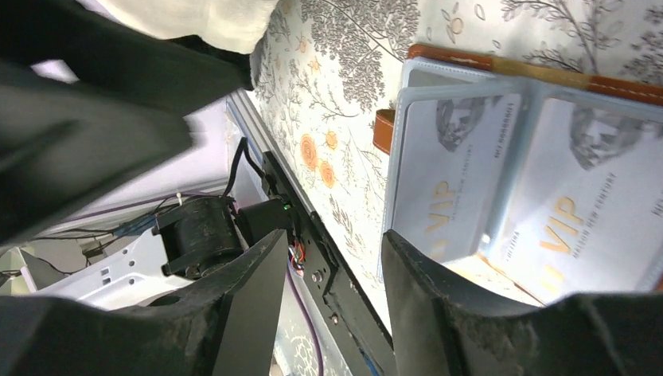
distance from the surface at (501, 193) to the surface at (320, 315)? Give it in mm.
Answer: 351 mm
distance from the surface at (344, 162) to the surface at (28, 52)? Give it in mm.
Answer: 215 mm
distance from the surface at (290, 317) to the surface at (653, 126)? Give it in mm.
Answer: 566 mm
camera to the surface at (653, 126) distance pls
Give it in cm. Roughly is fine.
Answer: 11 cm
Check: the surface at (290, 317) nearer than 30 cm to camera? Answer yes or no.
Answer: no
